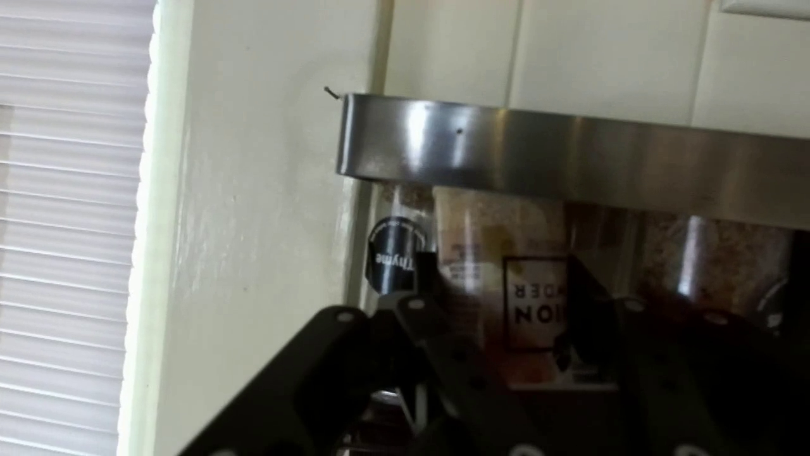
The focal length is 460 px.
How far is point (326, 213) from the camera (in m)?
0.211
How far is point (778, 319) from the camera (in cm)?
15.0
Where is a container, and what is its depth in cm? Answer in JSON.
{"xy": [498, 230], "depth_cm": 14.4}
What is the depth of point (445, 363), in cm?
9.3
